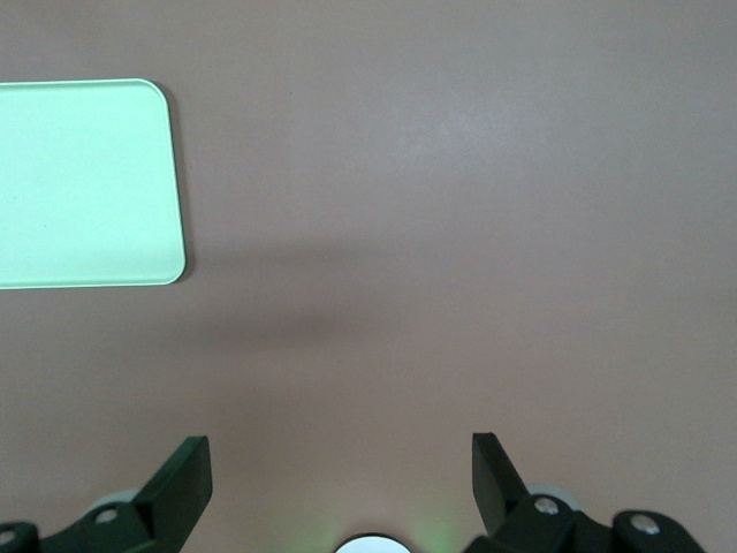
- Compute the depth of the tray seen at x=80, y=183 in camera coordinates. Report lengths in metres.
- 0.59 metres
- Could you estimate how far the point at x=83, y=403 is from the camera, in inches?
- 26 inches
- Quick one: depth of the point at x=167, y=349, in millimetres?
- 639 millimetres
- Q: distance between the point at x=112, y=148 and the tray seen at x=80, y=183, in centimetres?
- 7 centimetres
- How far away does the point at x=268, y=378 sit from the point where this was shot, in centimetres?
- 64 centimetres
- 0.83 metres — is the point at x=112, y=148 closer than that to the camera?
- yep
